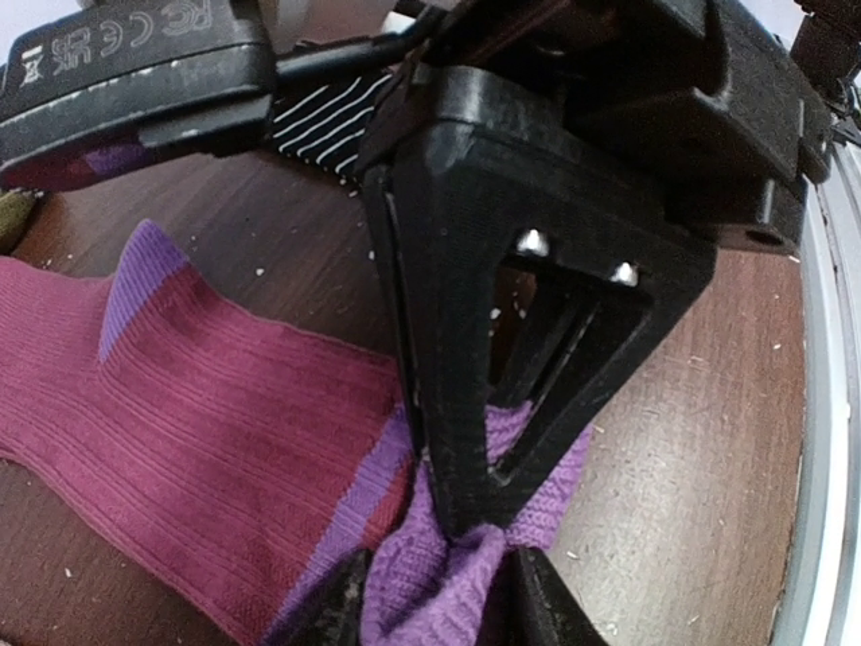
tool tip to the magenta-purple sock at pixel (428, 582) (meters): 0.01
